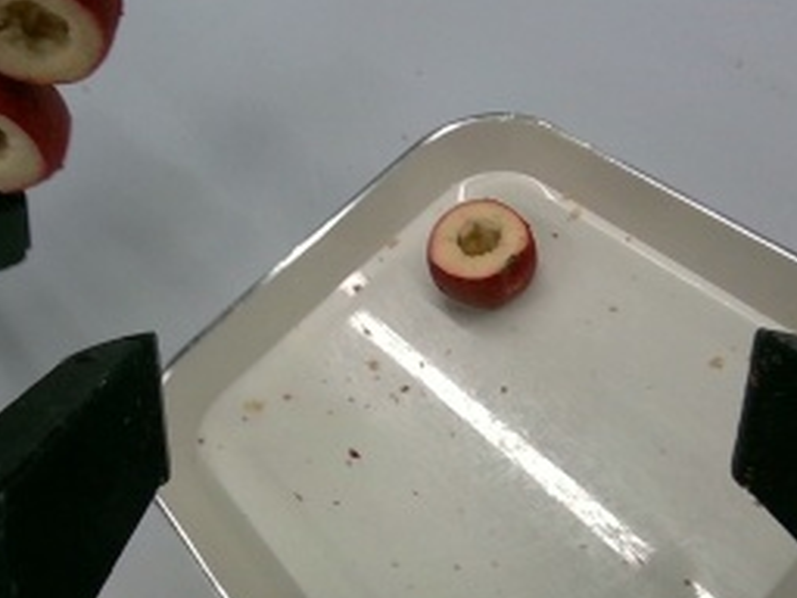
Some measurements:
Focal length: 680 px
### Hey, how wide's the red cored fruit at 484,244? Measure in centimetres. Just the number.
2.9

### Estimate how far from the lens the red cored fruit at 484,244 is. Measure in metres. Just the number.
0.185

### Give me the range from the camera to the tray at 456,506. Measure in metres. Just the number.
0.165

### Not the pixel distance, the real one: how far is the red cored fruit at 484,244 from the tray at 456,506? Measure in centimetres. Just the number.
7.0

